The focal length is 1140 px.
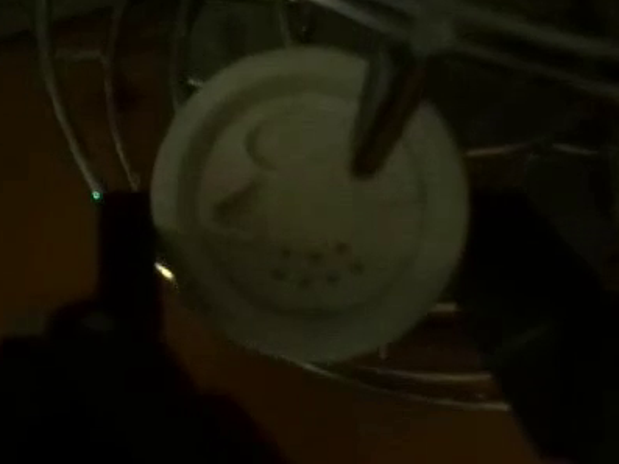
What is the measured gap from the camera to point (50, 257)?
26.0 centimetres

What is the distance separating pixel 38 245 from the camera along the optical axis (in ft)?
0.856

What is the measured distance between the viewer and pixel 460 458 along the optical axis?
0.257 metres

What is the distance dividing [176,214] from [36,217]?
12.0 centimetres

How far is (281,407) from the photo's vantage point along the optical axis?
10.04 inches

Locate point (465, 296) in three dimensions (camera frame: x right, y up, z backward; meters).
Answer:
(0.022, -0.009, -0.175)

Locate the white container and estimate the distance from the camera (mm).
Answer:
[273, 229], 154 mm

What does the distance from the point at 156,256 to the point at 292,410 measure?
0.109 meters

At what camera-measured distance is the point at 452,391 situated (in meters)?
0.259

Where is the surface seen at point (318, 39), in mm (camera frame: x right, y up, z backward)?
(2, 46, -275)

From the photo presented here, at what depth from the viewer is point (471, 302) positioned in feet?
0.567

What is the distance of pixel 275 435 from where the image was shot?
253 millimetres

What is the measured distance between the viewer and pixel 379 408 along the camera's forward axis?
0.258 metres

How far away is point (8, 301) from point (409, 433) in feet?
0.302
